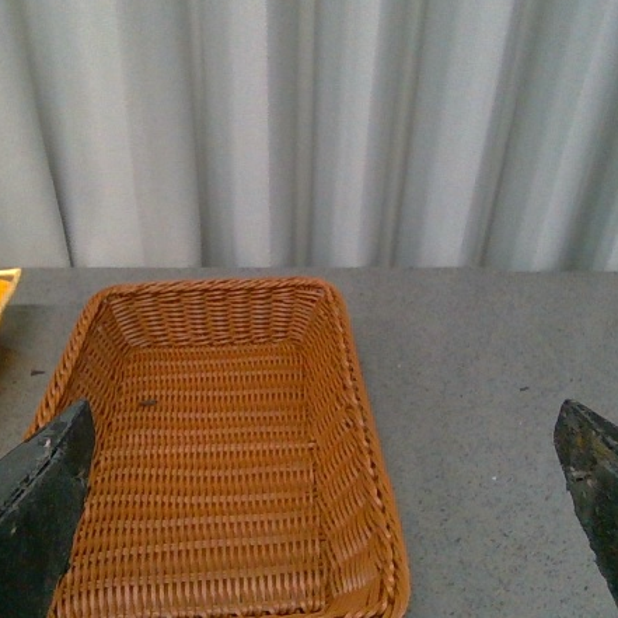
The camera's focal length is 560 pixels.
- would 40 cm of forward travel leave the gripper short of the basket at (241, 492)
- no
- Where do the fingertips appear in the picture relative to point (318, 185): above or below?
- below
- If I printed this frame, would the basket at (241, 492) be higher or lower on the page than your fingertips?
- lower
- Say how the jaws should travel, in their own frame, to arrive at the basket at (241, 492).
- 0.028 m left; 0.262 m down; 0.201 m forward
